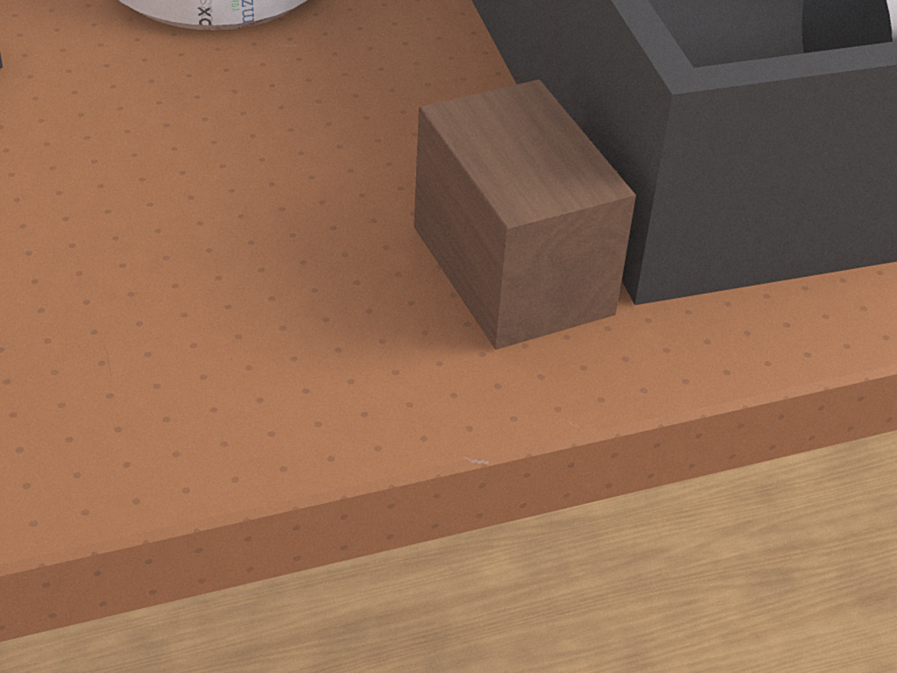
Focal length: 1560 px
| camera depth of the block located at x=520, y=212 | 0.415 meters. |
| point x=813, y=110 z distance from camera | 0.424 meters. |
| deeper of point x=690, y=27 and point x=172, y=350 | Point x=690, y=27. |
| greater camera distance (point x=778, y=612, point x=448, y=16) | Point x=778, y=612. |
